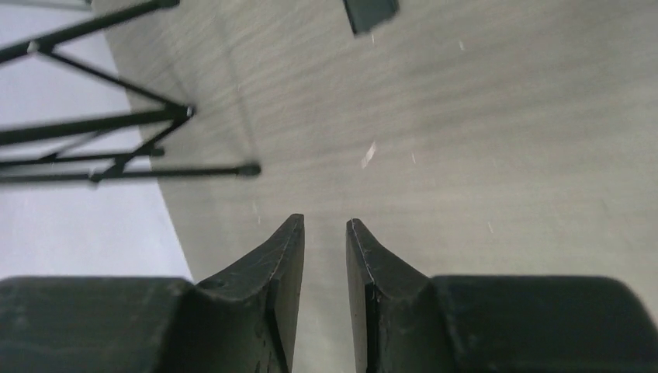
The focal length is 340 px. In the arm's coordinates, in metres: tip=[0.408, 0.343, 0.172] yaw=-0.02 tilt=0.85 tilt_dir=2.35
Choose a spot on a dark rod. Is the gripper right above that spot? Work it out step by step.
Dark rod: pixel (49, 40)
Going straight down, the gripper lands at: (448, 161)
Gap right in the picture ~ -0.322 m
Gap up in the picture ~ 0.090 m
Picture right, in the arm's axes = (cos(yaw), sin(yaw)) = (cos(-0.02), sin(-0.02)) = (1.000, -0.020)
Picture up, in the arm's axes = (-sin(yaw), cos(yaw)) = (0.020, 1.000)
Move = gap right * picture right + gap up * picture up = -0.322 * (1.000, -0.020) + 0.090 * (0.020, 1.000) = (-0.320, 0.096) m
New position = tip + move = (0.408, 0.343) + (-0.320, 0.096) = (0.088, 0.439) m
Distance to move = sqrt((-0.320)**2 + 0.096**2) = 0.334 m
Lined up (within 0.02 m)? 0.334 >= 0.02, so no
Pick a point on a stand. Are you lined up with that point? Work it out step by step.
Stand: pixel (174, 113)
Going straight down, the gripper lands at: (448, 161)
Gap right in the picture ~ -0.325 m
Gap up in the picture ~ 0.015 m
Picture right, in the arm's axes = (cos(yaw), sin(yaw)) = (cos(-0.02), sin(-0.02)) = (1.000, -0.020)
Picture up, in the arm's axes = (-sin(yaw), cos(yaw)) = (0.020, 1.000)
Move = gap right * picture right + gap up * picture up = -0.325 * (1.000, -0.020) + 0.015 * (0.020, 1.000) = (-0.325, 0.021) m
New position = tip + move = (0.408, 0.343) + (-0.325, 0.021) = (0.083, 0.364) m
Distance to move = sqrt((-0.325)**2 + 0.021**2) = 0.326 m
Lined up (within 0.02 m)? 0.326 >= 0.02, so no
